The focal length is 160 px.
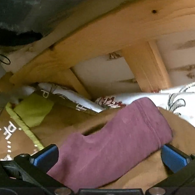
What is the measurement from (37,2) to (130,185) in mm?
189

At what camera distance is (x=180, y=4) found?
115 millimetres

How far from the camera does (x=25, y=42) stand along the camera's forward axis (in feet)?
0.634

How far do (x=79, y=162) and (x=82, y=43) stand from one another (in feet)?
0.499

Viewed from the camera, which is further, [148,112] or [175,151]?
[148,112]

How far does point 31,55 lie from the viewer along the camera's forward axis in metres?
0.291

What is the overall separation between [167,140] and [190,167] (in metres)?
0.069

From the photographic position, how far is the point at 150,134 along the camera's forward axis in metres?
0.141

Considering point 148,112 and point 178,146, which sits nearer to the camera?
point 178,146

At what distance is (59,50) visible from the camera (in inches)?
9.55

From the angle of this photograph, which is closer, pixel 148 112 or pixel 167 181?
pixel 167 181

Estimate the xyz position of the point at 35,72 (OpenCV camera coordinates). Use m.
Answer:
(-0.132, -0.054, 0.322)

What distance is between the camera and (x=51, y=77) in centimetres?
31.3

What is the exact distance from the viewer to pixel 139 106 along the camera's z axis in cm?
16.4

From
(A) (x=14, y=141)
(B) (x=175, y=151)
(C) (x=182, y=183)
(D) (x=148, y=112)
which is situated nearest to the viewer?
(C) (x=182, y=183)

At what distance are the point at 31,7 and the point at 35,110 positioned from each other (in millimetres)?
211

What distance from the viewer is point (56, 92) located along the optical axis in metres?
0.321

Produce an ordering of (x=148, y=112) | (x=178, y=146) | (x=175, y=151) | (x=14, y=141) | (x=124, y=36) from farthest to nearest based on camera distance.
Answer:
(x=14, y=141) > (x=124, y=36) > (x=148, y=112) > (x=178, y=146) > (x=175, y=151)

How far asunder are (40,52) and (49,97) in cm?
9.2

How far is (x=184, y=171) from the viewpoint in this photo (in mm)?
66

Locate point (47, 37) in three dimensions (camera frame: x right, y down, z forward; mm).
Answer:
(-79, -94, 233)

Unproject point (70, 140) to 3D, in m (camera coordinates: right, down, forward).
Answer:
(-0.034, 0.052, 0.193)

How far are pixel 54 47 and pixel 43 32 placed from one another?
5.1cm
